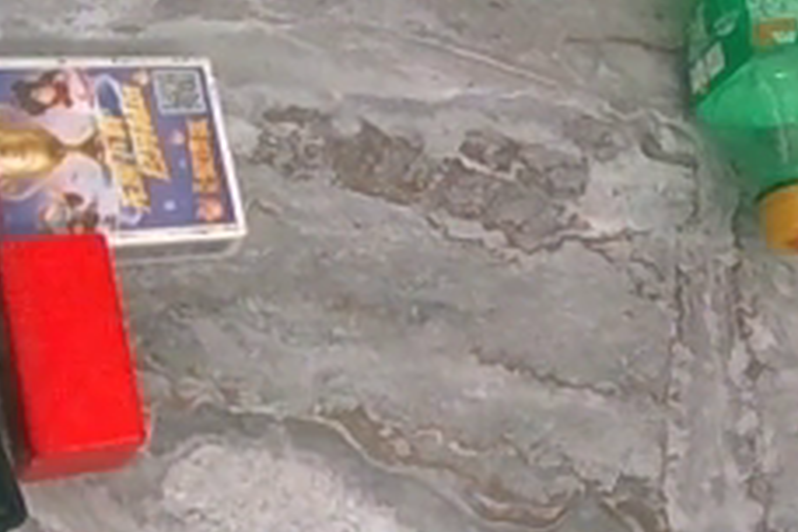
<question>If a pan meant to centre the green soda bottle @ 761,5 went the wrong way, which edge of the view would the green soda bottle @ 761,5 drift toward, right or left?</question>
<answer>Right.</answer>
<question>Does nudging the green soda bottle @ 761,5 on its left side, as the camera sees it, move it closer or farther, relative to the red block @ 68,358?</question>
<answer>Farther.</answer>
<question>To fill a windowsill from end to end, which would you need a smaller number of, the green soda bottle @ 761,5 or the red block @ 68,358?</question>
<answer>The green soda bottle.</answer>
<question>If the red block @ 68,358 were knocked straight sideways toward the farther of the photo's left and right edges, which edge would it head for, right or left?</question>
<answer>Right.</answer>
